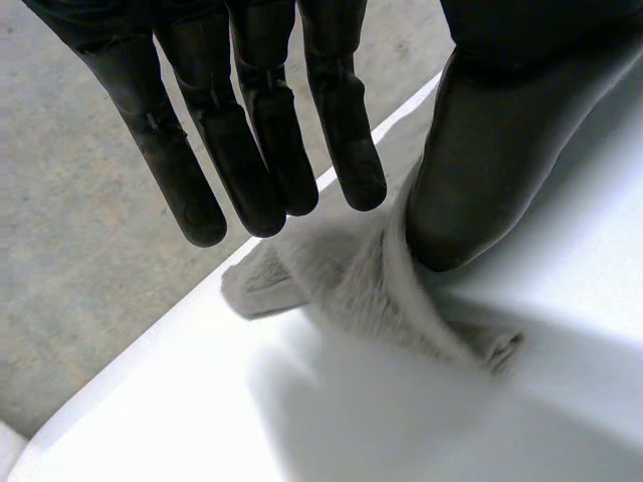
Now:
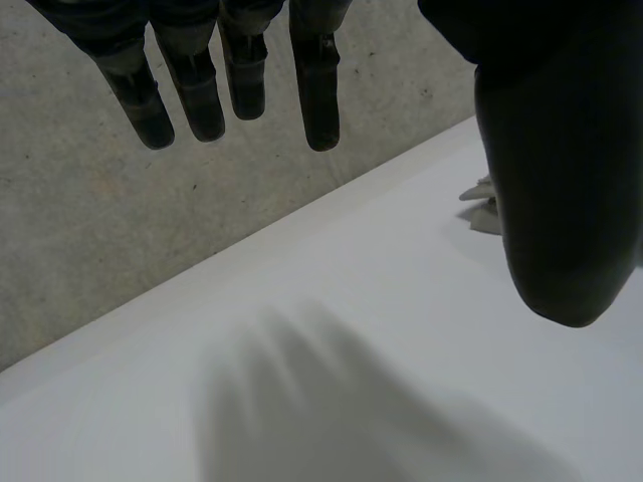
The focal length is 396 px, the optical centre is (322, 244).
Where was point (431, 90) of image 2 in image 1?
[406, 44]
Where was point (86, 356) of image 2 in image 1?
[129, 378]
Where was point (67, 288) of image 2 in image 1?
[95, 320]
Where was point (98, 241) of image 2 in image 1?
[115, 267]
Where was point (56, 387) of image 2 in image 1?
[107, 413]
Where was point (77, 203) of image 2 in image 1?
[85, 233]
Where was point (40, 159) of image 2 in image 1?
[39, 198]
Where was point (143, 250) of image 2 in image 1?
[160, 266]
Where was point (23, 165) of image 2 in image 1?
[24, 207]
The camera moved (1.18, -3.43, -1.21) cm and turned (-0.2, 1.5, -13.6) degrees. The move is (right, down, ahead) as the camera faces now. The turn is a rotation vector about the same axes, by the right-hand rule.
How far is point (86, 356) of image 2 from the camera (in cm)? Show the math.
Same point in image 1: (129, 378)
Lens distortion: small
Corrected for the turn = (129, 378) rotated by (0.2, -1.5, 13.6) degrees = (90, 327)
Disparity in y = 327 − 356 = -29 px
Pixels from centre = 327 − 244 = 83 px
Depth = (focal length × move down − pixels from centre × move ahead) ÷ disparity = (396 × (-3.43) − 83 × (-1.21)) ÷ (-29) = (-1358.28 − (-100.43)) ÷ (-29) = -1257.85 ÷ (-29) = 43.4 cm
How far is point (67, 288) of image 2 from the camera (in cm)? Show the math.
Same point in image 1: (95, 320)
Lens distortion: small
Corrected for the turn = (95, 320) rotated by (0.2, -1.5, 13.6) degrees = (70, 262)
Disparity in y = 262 − 288 = -26 px
Pixels from centre = 262 − 244 = 18 px
Depth = (focal length × move down − pixels from centre × move ahead) ÷ disparity = (396 × (-3.43) − 18 × (-1.21)) ÷ (-26) = (-1358.28 − (-21.78)) ÷ (-26) = -1336.5 ÷ (-26) = 51.4 cm
